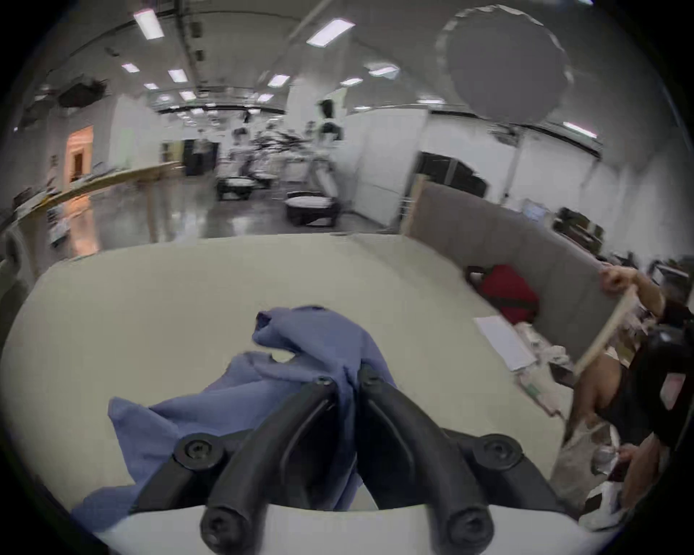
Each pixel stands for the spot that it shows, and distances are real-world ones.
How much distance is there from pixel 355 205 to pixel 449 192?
7.694ft

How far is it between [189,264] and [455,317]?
0.83m

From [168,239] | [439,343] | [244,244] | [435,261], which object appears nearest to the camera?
[439,343]

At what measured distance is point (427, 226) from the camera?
95.8cm

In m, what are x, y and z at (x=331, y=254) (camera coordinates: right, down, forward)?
(-0.059, -0.089, 0.765)

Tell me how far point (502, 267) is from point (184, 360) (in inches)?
37.27

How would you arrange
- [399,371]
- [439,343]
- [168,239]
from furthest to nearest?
[168,239]
[439,343]
[399,371]

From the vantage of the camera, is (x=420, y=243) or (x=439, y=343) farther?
(x=420, y=243)

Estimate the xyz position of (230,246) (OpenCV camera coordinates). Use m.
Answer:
(-0.432, -0.116, 0.673)

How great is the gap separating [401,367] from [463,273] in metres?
0.63

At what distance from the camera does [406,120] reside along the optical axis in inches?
80.48

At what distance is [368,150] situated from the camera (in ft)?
8.52

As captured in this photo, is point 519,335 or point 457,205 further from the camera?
point 457,205

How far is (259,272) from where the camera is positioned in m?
0.56

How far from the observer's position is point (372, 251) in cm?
85.6

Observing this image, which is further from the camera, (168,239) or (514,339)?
(168,239)

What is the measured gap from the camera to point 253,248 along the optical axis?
0.69 meters

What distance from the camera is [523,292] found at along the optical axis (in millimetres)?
531

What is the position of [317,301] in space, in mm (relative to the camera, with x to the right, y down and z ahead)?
(-74, 58, 505)

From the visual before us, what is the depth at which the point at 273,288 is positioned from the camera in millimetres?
512

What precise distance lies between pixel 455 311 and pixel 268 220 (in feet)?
7.86

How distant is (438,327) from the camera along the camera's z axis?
19.61 inches

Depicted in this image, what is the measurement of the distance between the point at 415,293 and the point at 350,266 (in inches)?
9.33
